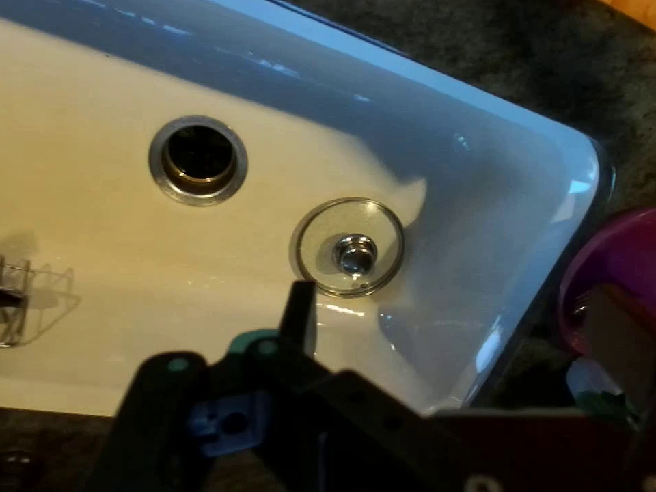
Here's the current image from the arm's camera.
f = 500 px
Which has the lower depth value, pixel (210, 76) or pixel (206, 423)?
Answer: Pixel (206, 423)
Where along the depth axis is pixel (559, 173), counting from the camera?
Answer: 49.9 cm
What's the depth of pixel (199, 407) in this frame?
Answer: 10.5 cm
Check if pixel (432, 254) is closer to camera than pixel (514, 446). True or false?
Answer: False
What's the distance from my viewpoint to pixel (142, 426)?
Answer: 9.1 cm
